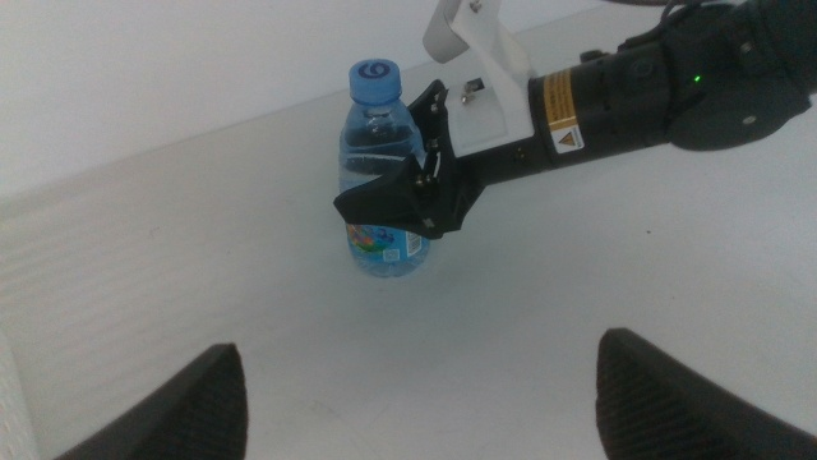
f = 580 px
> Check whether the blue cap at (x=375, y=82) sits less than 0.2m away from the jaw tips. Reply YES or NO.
NO.
